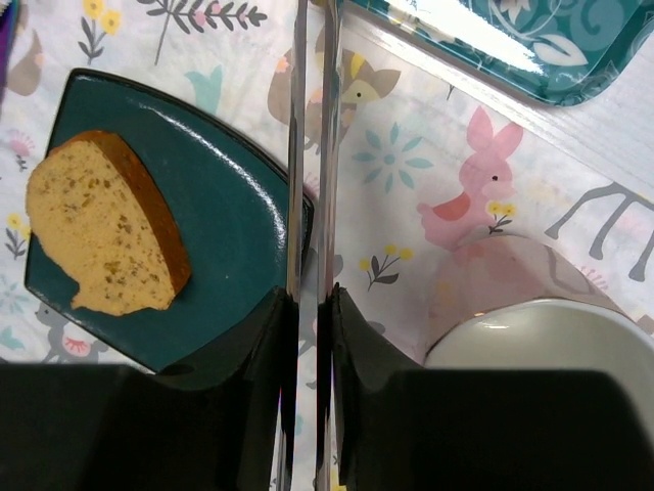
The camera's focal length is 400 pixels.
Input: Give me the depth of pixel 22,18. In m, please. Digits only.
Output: 0.255
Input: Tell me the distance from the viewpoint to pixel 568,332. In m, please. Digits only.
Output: 0.124
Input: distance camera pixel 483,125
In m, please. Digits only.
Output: 0.209
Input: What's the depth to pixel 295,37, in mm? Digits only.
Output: 215
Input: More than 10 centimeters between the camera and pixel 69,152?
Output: yep
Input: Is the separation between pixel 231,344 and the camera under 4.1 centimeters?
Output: nope
